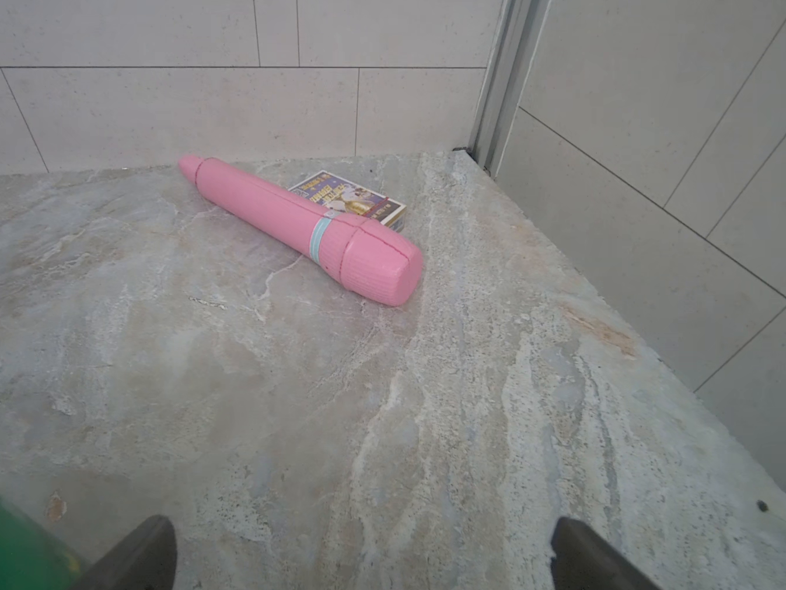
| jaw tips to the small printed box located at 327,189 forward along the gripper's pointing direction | 27.5 cm. |
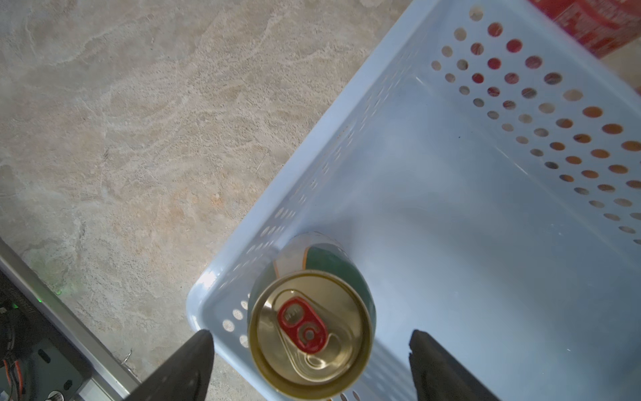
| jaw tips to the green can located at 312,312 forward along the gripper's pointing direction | 0.8 cm. |
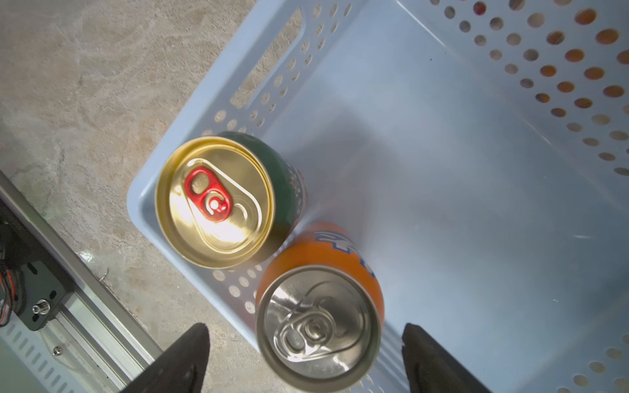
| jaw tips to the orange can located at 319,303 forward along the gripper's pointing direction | 0.7 cm. |
